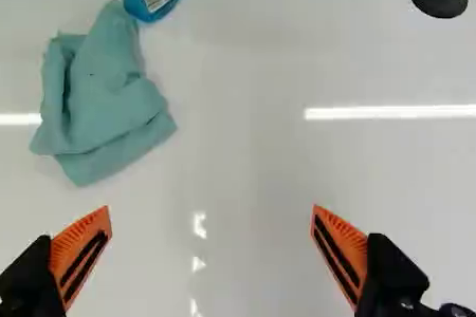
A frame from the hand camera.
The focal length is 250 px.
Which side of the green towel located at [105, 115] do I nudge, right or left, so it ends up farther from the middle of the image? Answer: right
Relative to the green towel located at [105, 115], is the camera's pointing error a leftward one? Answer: no
